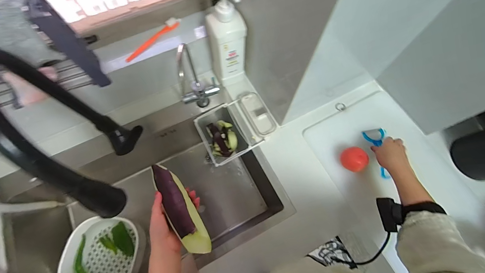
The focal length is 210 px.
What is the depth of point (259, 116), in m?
0.623
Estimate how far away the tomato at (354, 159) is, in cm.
55.6
